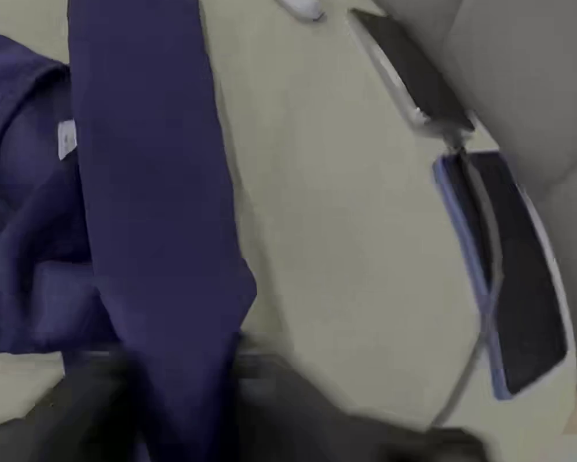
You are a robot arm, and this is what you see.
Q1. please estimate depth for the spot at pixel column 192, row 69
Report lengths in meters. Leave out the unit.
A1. 0.190

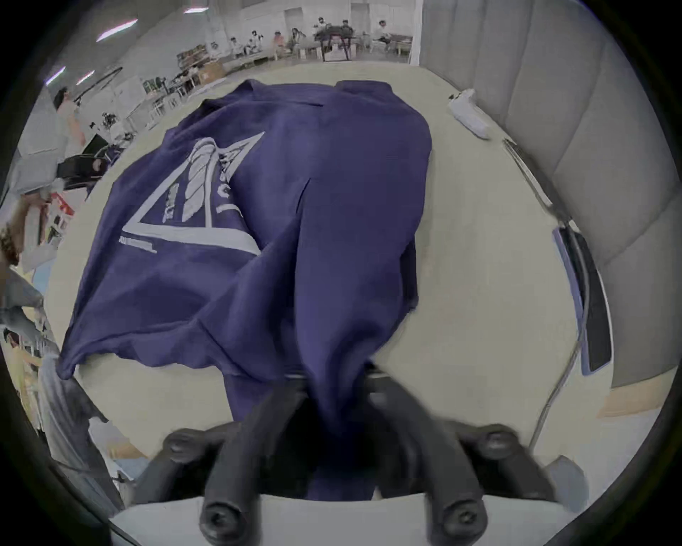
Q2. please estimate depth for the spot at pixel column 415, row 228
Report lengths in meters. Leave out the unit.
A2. 0.139

